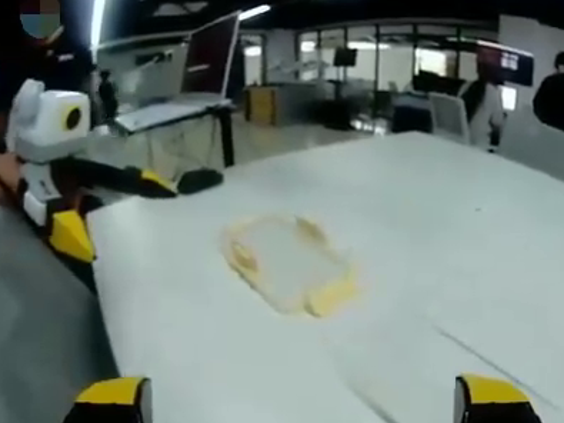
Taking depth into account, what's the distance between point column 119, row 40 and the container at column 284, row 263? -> The Euclidean distance from point column 119, row 40 to the container at column 284, row 263 measures 6120 millimetres.
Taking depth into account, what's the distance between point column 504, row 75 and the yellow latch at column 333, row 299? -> The Euclidean distance from point column 504, row 75 to the yellow latch at column 333, row 299 measures 3388 millimetres.
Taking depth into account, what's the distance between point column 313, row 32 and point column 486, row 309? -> The Euclidean distance from point column 313, row 32 to point column 486, row 309 measures 6519 millimetres.
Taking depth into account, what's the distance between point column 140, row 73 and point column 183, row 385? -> The Euclidean distance from point column 140, row 73 to point column 183, row 385 measures 5856 millimetres.
